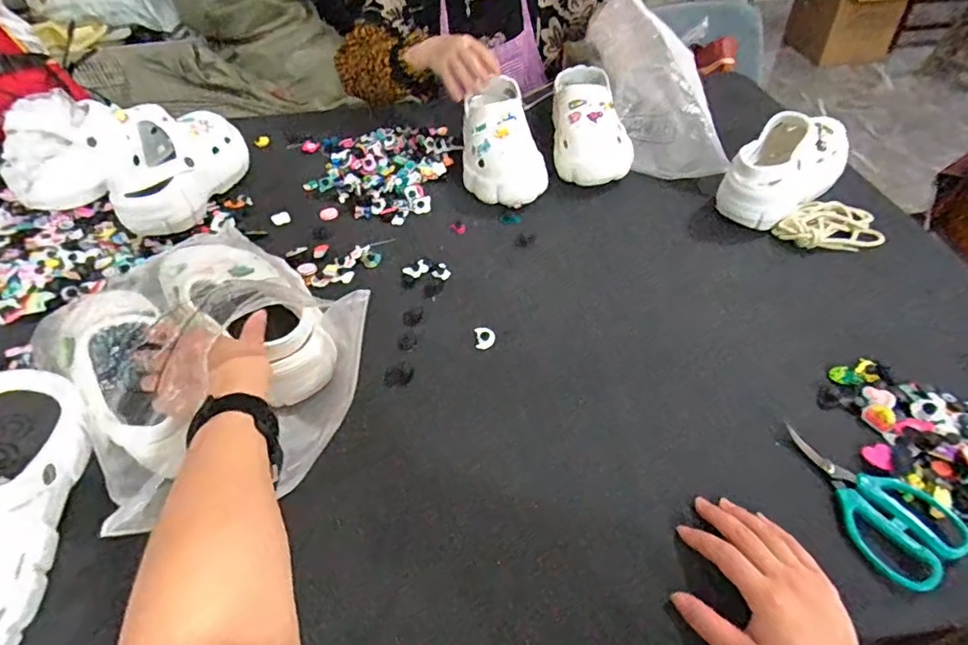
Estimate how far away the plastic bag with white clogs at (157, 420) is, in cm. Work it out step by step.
Endpoints: (84, 414), (370, 300)
Real span ≈ 32.0 cm
Span in the image = sqrt((370 - 84)^2 + (414 - 300)^2) = 308 px
Focal length ≈ 530 px
Distance = focal length * real span / span in the image = 530 * 32.0 / 308 = 55.1 cm
